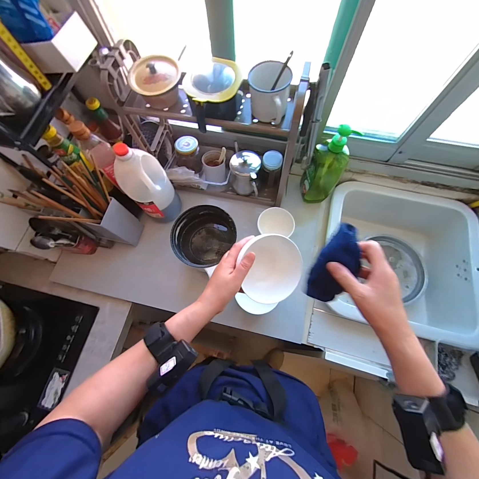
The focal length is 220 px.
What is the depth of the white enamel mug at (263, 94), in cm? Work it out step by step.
Edges: (269, 60), (269, 123)
Real size ≈ 12.7 cm
Size in the image = 123 − 60 = 63 px
Distance = focal length × real size / size in the image = 220 × 12.7 / 63 = 44.3 cm
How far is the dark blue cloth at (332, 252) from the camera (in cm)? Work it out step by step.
Edges: (353, 226), (313, 298)
Real size ≈ 12.7 cm
Size in the image = √((353 − 313)² + (298 − 226)²) = 82 px
Distance = focal length × real size / size in the image = 220 × 12.7 / 82 = 34.1 cm
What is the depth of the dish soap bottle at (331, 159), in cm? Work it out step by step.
Edges: (346, 124), (307, 202)
Real size ≈ 24.7 cm
Size in the image = √((346 − 307)² + (202 − 124)²) = 87 px
Distance = focal length × real size / size in the image = 220 × 24.7 / 87 = 62.5 cm
